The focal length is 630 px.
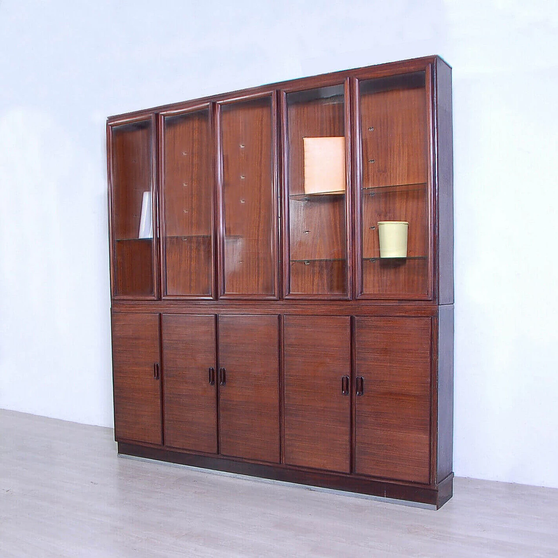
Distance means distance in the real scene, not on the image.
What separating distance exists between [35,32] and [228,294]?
2.96m

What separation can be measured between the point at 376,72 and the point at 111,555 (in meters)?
2.36

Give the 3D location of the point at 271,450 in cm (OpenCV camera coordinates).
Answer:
(-4, 87, 319)

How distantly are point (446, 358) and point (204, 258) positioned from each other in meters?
1.40

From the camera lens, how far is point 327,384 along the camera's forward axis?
3.04 m

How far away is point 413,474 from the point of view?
9.30ft

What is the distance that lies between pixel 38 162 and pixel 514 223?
3.54 metres

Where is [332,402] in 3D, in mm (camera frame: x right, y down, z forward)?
(259, 592, 3023)

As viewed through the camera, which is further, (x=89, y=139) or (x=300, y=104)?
(x=89, y=139)

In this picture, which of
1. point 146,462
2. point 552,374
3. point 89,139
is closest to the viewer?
point 552,374

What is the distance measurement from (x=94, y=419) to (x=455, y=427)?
263 cm

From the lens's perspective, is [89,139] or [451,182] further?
[89,139]

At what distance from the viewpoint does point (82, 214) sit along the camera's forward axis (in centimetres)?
460

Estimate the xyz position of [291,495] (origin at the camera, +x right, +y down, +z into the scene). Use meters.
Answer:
(0.06, 1.04, 3.03)

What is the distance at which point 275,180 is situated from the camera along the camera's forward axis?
10.5ft

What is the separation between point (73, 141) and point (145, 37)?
0.95 m

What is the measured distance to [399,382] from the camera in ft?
9.42

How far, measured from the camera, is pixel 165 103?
411 cm

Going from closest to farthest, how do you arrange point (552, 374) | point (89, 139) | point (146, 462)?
point (552, 374) < point (146, 462) < point (89, 139)

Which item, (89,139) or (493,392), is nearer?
(493,392)

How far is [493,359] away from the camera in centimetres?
313

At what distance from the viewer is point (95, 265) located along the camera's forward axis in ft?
14.9

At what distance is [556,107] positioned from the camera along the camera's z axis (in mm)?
2971
